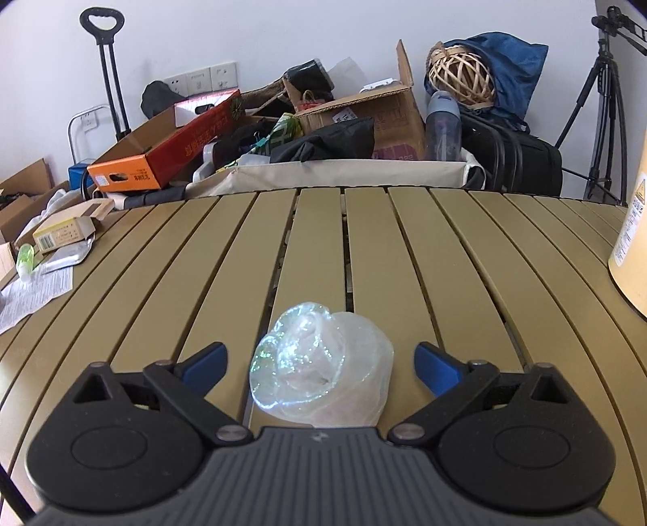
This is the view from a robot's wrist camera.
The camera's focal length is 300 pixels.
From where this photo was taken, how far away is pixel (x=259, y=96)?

723 mm.

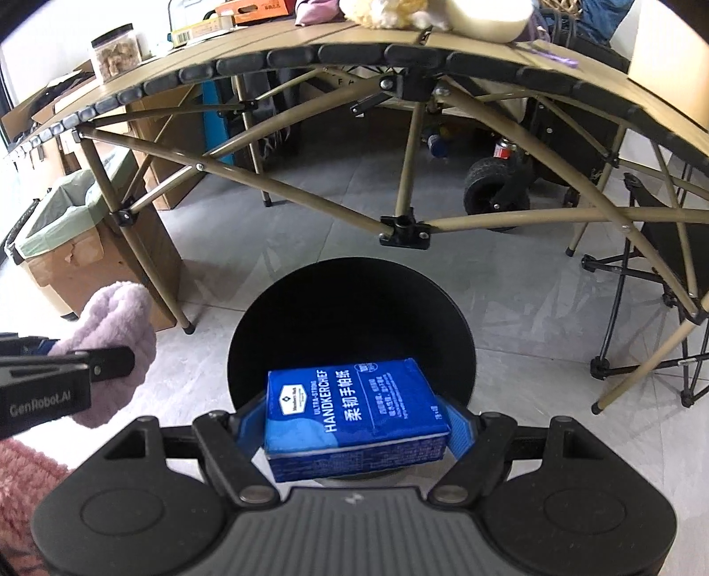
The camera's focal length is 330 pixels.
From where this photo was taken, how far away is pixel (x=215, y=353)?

597 mm.

